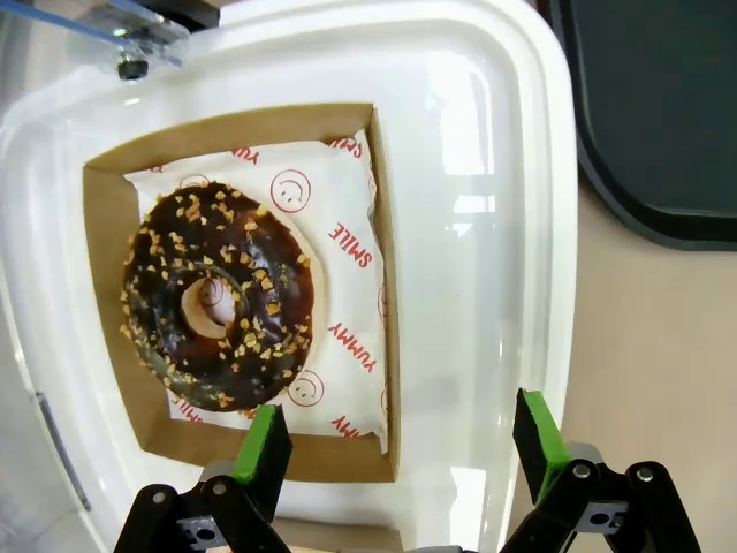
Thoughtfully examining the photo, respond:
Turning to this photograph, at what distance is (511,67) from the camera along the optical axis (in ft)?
0.42

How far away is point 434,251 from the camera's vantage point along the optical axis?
16.4 cm

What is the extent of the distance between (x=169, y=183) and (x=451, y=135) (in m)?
0.12

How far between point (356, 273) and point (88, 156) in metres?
0.16

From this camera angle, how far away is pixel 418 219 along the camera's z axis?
0.529 ft

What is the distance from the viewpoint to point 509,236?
0.15m

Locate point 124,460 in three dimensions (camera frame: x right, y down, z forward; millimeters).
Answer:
(-164, 105, 222)

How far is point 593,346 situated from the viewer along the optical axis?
17.0 cm

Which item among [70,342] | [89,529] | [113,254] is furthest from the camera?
[89,529]

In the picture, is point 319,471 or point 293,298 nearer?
point 293,298

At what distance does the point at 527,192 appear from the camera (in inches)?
5.41

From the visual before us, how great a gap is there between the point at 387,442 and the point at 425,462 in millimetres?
29

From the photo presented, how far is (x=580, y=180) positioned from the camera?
152mm

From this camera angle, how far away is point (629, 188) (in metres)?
0.15

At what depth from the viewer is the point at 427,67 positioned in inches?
5.65

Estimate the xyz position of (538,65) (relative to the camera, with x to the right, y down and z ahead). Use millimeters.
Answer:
(57, -82, 123)

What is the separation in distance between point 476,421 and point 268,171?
14.2 centimetres

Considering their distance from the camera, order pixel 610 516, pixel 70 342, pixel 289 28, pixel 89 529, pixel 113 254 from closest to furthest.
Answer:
pixel 610 516, pixel 289 28, pixel 113 254, pixel 70 342, pixel 89 529

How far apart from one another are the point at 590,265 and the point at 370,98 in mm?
114

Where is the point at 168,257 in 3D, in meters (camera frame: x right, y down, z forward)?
(-0.080, -0.016, 0.145)

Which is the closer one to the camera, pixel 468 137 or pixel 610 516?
pixel 610 516

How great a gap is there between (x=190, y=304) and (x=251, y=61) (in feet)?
0.34

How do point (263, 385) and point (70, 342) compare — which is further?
point (70, 342)
